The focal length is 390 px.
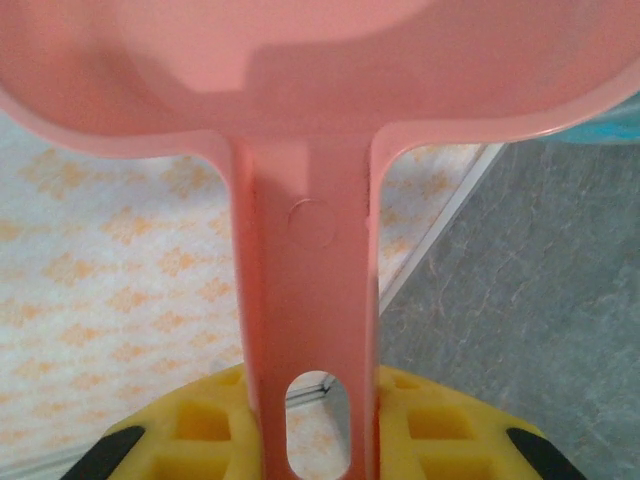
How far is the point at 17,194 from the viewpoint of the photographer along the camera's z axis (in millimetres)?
371

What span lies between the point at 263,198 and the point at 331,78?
46 millimetres

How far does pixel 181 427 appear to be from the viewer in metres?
0.066

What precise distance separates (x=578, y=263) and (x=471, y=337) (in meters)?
0.204

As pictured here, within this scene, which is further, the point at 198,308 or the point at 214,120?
the point at 198,308

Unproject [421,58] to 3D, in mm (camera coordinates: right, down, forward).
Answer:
(25, -46, 100)

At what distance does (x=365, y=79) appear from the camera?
10.1 cm

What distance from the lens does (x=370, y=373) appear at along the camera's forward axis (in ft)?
0.226

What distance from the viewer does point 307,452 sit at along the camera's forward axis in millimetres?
971

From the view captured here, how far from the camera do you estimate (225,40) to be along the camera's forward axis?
0.328 ft

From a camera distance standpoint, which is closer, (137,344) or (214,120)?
(214,120)

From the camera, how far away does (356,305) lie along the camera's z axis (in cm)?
7.2

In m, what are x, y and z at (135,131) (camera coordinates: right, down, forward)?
(-0.045, -0.025, 0.093)

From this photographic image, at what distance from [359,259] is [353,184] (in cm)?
1.4

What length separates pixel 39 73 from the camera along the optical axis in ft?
0.273

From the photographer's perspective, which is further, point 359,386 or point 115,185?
point 115,185

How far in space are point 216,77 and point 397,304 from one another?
69.8cm
